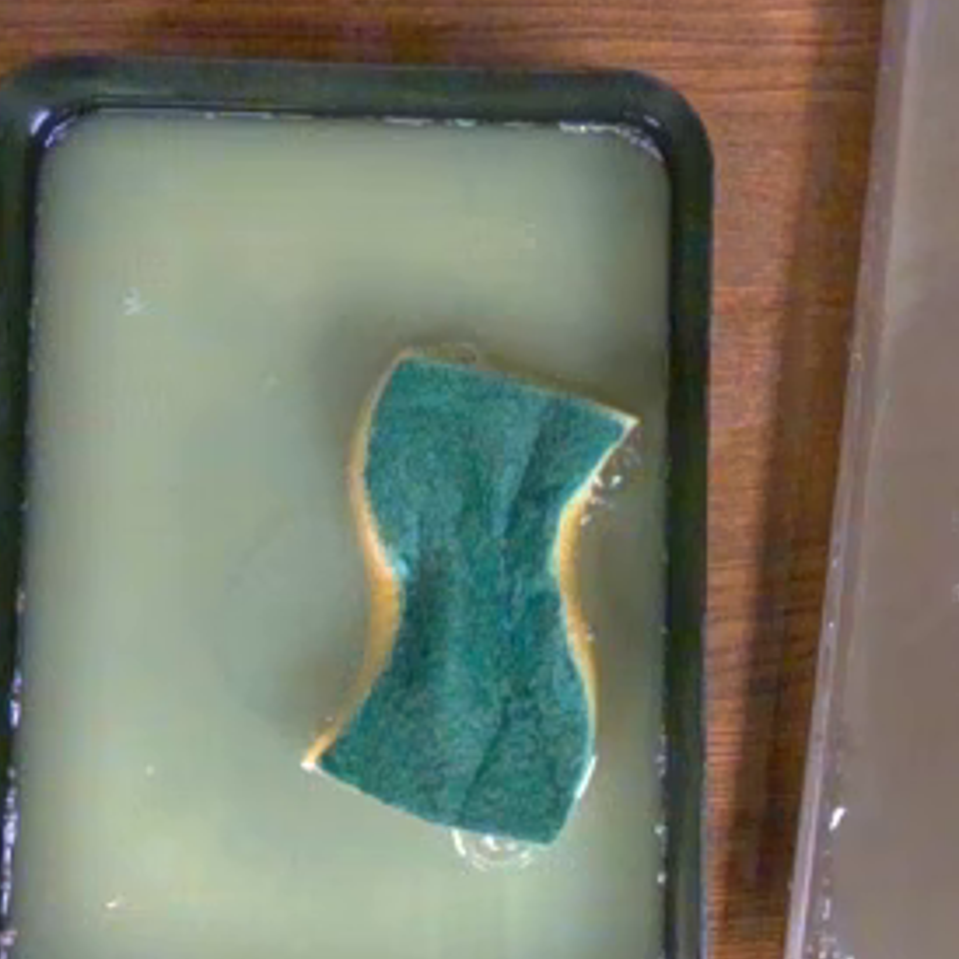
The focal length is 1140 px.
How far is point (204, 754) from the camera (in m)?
0.310
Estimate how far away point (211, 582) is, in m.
0.314
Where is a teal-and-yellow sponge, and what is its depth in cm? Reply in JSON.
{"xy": [467, 596], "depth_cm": 29.9}
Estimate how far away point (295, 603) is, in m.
0.315
